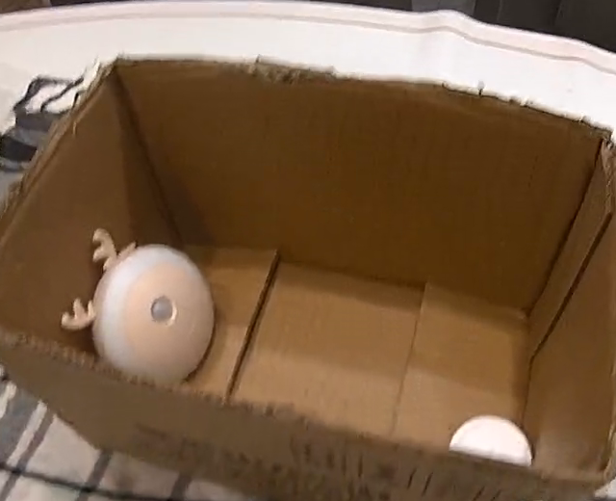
Prompt: What's the depth to the open cardboard box @ column 276, row 446, in mm?
Response: 182 mm.

Prompt: Looking at this photo, what's the depth of pixel column 162, row 262, in mm?
Response: 296 mm.

Prompt: Check which of pixel column 336, row 280 and pixel column 167, row 121 is farther from the camera.
Response: Pixel column 336, row 280.

Prompt: For the log: distance between pixel column 167, row 121 and the open cardboard box @ column 276, row 446, in mm?
Response: 178 mm.

Prompt: Please report the distance between the lens and pixel column 608, row 392. In mm, please.
Response: 160 mm.

